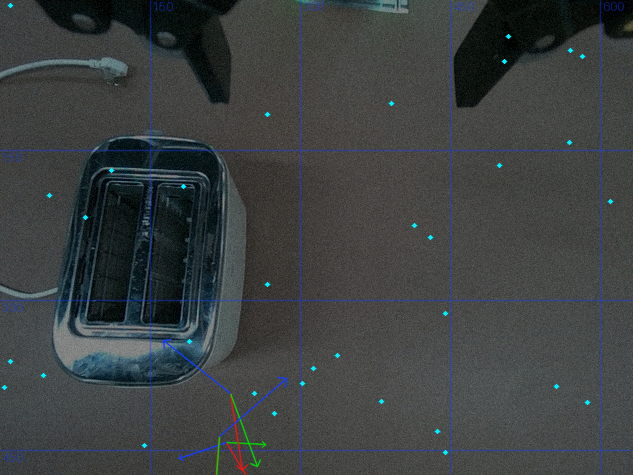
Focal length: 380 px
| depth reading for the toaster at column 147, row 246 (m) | 0.376 |
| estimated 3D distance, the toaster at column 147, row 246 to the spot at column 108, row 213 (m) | 0.058 |
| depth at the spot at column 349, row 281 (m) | 0.557 |
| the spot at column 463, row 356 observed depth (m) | 0.541 |
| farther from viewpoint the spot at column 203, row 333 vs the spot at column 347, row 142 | spot at column 347, row 142 |
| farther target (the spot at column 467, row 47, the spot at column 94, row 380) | spot at column 94, row 380 |
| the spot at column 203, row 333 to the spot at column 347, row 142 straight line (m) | 0.376 |
